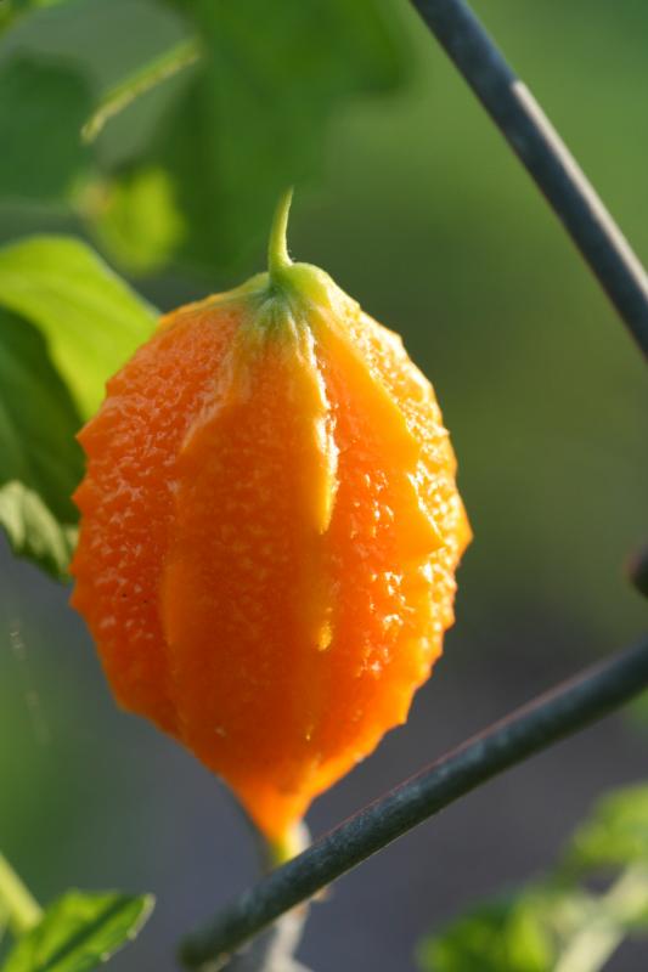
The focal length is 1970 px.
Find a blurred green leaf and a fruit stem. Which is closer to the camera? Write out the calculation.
Blurred green leaf: at (141, 220), depth: about 29.1 cm
Fruit stem: at (280, 237), depth: about 21.9 cm
Compare the depths: 21.9 < 29.1
Closer: fruit stem
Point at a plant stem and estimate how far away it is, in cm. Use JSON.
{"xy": [140, 85], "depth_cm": 25.3}
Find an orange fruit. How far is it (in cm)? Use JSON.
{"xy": [271, 535], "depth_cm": 20.7}
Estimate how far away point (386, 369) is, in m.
0.214
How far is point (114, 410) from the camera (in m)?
0.216
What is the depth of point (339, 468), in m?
0.208
